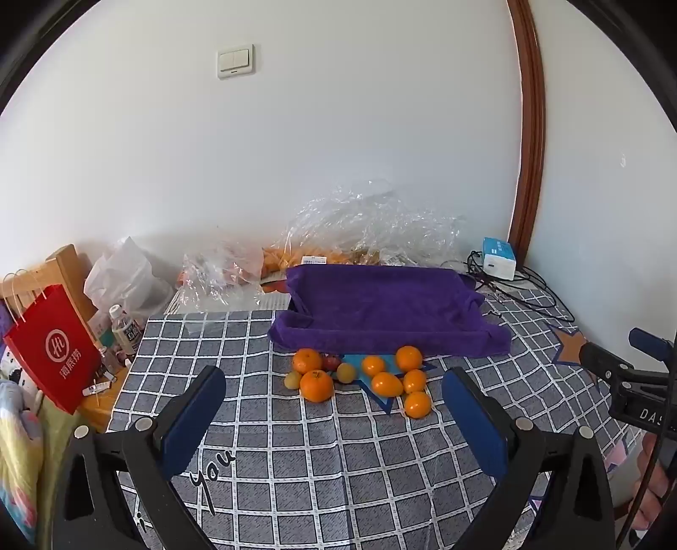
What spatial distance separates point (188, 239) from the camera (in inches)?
23.71

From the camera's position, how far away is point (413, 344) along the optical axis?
0.36 m

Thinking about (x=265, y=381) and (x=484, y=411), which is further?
(x=265, y=381)

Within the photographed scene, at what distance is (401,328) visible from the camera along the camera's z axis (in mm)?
416

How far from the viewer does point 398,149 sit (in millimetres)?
546

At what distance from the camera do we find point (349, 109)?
19.25 inches

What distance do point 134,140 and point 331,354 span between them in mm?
713

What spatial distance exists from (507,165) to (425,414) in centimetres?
71.2

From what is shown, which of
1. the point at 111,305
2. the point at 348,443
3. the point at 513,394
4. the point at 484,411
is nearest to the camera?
the point at 484,411

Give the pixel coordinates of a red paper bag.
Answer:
[51,347]

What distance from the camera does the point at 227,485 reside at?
207 mm

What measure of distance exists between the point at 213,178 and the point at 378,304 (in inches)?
18.91

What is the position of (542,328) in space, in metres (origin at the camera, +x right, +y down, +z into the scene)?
(0.413, 0.070, 0.394)

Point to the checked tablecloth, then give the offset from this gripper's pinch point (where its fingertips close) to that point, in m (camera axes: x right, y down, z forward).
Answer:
(322,466), offset (-0.013, 0.148, 0.104)

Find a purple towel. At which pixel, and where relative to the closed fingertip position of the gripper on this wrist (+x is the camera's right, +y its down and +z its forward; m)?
(381, 309), offset (0.084, -0.007, 0.328)

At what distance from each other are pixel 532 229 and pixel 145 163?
1.11 metres

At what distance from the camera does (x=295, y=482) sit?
21.8 cm

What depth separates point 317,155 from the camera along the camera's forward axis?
1.773 ft

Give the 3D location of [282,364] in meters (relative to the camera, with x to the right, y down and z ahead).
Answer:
(-0.074, 0.102, 0.360)

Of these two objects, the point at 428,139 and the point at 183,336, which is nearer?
the point at 183,336
